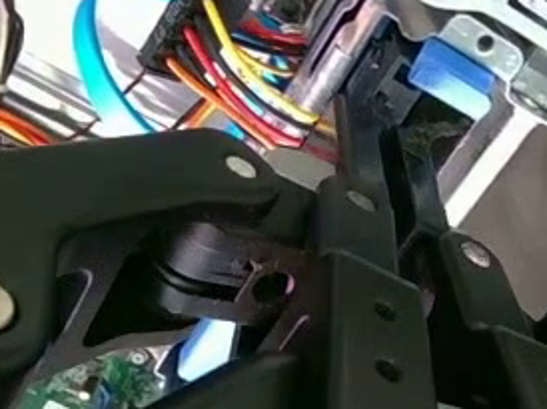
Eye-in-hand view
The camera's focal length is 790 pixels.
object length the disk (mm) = 17
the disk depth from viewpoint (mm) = 155
